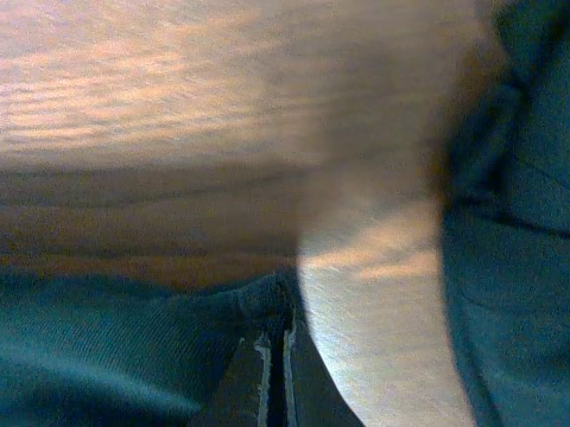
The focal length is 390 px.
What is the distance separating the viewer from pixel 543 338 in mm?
154

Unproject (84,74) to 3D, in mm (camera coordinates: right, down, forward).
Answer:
(-100, -70, 189)

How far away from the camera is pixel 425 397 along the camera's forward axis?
7.20 inches

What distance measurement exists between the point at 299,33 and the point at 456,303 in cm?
14.1

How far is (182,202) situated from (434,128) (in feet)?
0.41

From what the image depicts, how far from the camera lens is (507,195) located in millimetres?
148

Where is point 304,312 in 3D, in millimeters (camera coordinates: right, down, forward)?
(9, 47, 185)

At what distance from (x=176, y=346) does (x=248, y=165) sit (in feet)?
0.30

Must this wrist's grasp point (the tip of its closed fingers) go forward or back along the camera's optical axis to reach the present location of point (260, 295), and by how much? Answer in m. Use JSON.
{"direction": "forward", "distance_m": 0.089}

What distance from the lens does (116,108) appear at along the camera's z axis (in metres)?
0.19

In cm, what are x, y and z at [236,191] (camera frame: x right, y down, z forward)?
(-2.3, -1.1, 18.6)

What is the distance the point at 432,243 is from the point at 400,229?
0.02 metres

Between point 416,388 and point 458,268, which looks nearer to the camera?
point 458,268

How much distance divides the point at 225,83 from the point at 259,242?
7.9cm

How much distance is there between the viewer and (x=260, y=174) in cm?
18.5

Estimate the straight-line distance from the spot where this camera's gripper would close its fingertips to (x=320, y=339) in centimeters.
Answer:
9.6

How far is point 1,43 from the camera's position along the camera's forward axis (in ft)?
0.62

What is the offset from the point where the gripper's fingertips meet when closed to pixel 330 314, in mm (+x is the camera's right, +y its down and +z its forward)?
(23, 14, 90)

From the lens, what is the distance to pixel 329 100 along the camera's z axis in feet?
0.60

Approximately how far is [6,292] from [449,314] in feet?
0.70

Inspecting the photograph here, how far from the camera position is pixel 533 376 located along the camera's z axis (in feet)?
0.51

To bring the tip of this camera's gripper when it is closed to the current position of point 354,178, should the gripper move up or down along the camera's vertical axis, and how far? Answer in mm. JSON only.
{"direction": "up", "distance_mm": 51}

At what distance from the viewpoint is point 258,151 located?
18.5cm

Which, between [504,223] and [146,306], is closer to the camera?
[504,223]
